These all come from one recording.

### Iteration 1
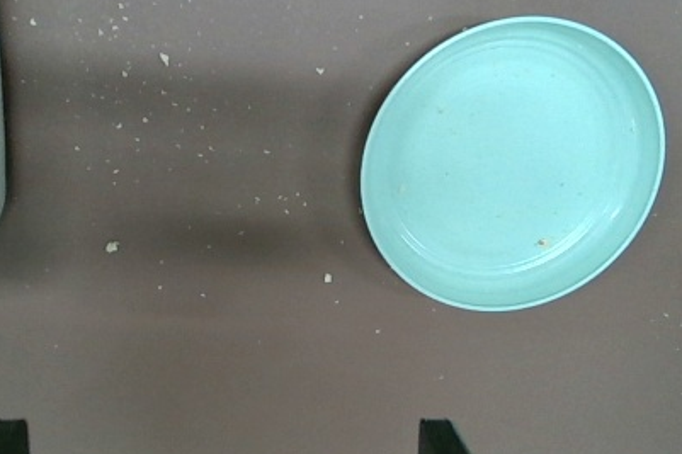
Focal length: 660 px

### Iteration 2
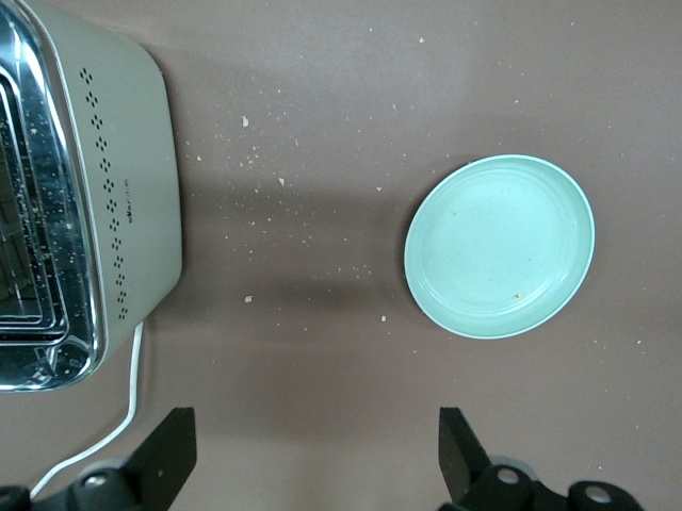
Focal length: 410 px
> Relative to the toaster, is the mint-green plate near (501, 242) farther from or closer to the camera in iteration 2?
Farther
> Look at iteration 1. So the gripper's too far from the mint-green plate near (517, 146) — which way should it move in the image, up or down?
Up
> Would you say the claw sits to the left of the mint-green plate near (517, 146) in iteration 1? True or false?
True
